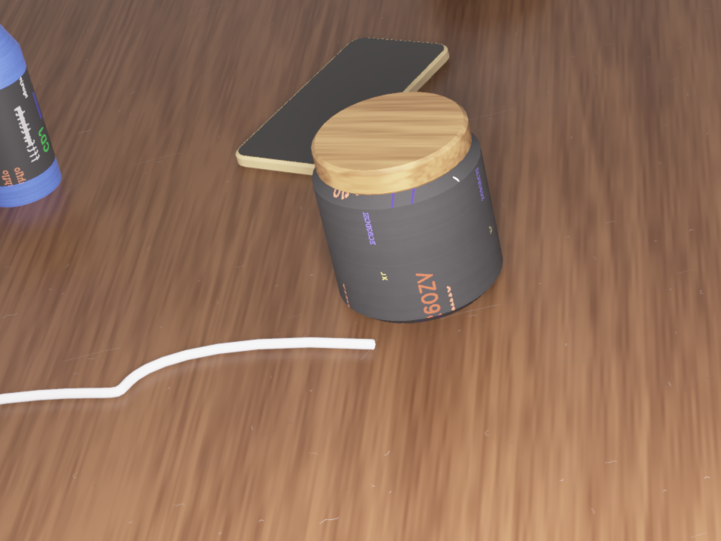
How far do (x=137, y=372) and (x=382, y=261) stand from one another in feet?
0.48

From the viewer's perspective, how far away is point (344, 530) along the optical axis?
0.99m

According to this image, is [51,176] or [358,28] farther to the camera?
[358,28]

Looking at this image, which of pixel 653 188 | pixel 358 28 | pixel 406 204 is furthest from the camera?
pixel 358 28

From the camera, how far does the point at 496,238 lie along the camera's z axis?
3.692 ft

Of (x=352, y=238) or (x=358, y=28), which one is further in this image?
(x=358, y=28)

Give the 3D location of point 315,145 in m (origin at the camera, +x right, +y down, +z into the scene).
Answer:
(-0.024, -0.065, 1.103)

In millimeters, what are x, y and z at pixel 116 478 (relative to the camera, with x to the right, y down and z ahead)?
(-121, 103, 1057)

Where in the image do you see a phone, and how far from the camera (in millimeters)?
[336,92], 1338 millimeters

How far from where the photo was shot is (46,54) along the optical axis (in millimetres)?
1494

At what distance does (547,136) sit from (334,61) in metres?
0.18

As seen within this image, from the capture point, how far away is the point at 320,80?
4.453ft

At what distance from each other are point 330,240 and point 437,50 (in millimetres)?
281

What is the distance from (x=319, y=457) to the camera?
3.404 ft

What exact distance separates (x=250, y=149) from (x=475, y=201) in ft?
0.79

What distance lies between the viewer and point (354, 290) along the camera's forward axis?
1.12 m

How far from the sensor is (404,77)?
1337mm

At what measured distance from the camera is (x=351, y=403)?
3.512 ft
